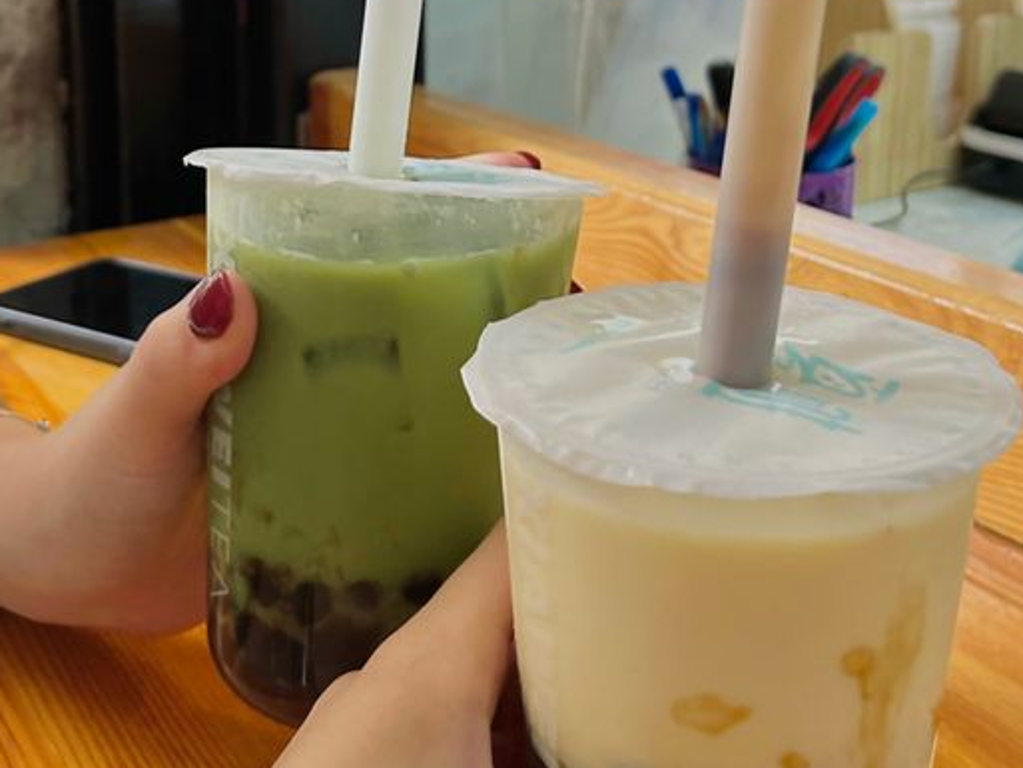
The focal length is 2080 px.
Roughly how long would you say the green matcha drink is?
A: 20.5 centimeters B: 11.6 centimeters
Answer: B
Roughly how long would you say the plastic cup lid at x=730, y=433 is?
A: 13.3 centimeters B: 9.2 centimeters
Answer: B
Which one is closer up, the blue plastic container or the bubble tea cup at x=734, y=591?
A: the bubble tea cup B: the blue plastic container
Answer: A
